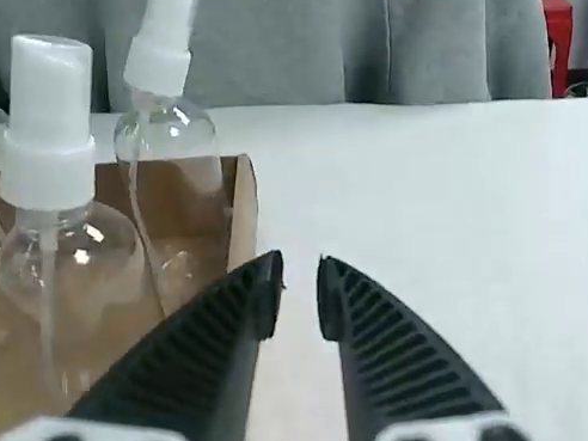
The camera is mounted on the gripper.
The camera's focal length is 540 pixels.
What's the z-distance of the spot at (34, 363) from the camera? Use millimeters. The distance from the camera to the spot at (34, 363) is 239 millimeters.
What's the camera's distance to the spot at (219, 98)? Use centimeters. From the viewpoint of this photo, the spot at (219, 98) is 42.6 centimeters away.
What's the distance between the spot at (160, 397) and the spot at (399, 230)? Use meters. Taking depth into account, the spot at (160, 397) and the spot at (399, 230) are 0.220 meters apart.
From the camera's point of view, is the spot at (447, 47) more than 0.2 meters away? Yes.
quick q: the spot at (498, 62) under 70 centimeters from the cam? Yes.
